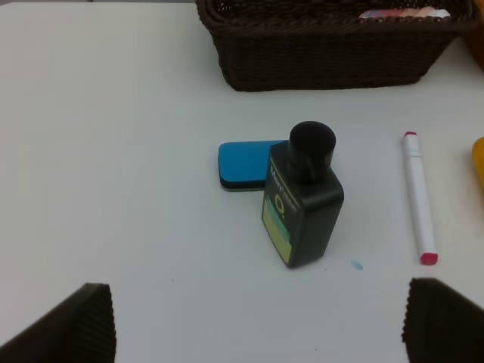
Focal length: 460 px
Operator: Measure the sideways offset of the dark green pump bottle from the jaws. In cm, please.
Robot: right by 3.9 centimetres
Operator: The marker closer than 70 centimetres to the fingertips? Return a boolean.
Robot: true
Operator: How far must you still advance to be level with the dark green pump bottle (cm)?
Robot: around 19.4 centimetres
